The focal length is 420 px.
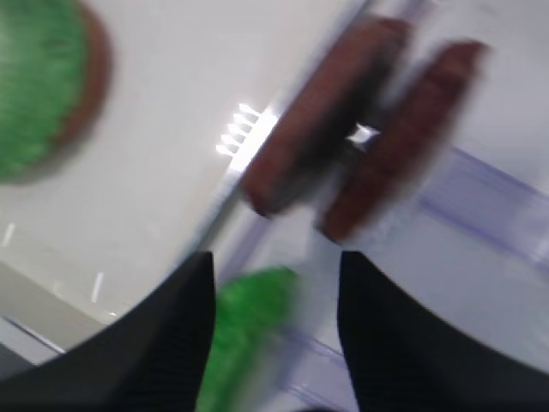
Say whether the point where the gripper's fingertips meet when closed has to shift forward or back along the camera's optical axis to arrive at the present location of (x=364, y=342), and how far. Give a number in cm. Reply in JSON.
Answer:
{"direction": "back", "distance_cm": 2.8}

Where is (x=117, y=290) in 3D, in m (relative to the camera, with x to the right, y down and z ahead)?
(-0.093, 0.057, 0.247)

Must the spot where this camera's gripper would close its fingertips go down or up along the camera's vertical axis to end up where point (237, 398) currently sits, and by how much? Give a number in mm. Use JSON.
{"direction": "down", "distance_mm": 66}

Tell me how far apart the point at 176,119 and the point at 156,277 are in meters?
0.091

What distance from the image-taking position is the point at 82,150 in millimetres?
240

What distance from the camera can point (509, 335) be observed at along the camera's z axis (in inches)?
8.69

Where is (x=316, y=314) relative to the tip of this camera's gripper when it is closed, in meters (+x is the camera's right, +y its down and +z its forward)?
(0.022, 0.043, 0.111)

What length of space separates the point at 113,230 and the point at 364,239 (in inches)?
5.62

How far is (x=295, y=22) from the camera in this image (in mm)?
219

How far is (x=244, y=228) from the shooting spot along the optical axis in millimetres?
235

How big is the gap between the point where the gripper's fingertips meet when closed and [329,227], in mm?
31

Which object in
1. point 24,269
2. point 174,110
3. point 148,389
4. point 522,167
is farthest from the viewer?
point 24,269

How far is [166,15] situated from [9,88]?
0.088m

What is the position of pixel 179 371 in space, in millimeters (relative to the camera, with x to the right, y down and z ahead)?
(-19, 36, 84)

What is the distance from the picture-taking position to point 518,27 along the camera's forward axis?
0.202 meters

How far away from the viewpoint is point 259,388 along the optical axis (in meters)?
0.244

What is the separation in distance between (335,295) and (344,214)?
10.7cm

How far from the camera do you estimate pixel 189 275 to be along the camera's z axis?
101 mm

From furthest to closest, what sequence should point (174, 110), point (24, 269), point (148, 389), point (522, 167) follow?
1. point (24, 269)
2. point (174, 110)
3. point (522, 167)
4. point (148, 389)

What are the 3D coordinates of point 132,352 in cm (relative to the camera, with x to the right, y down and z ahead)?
(-2.4, 2.6, 6.9)

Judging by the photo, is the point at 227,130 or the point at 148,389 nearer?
the point at 148,389

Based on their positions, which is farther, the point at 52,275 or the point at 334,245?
the point at 52,275

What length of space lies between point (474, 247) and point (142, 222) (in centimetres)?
18.1

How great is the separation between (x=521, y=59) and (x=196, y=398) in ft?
0.671

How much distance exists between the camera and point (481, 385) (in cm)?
5.8

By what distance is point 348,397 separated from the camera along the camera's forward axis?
23.7cm

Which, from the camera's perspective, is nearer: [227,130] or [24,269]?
[227,130]
